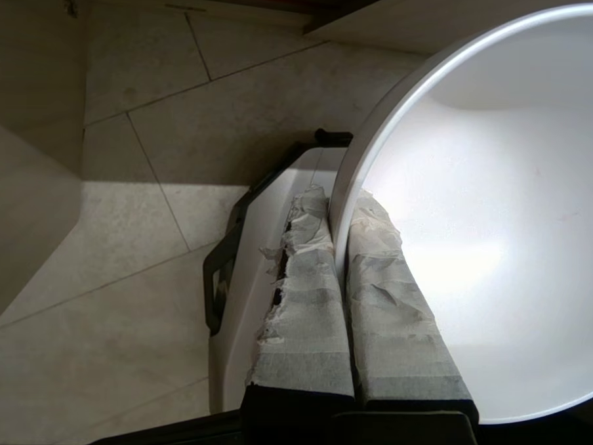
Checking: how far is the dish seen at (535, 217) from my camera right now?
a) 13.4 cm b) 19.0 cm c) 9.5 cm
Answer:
a
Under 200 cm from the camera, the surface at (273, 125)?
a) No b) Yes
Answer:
b
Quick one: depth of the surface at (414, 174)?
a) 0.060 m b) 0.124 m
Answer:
b
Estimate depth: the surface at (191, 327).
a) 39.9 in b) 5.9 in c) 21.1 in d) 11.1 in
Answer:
a
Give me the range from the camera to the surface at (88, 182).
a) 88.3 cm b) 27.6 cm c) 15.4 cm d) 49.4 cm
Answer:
a
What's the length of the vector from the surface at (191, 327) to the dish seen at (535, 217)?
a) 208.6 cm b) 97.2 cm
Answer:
b
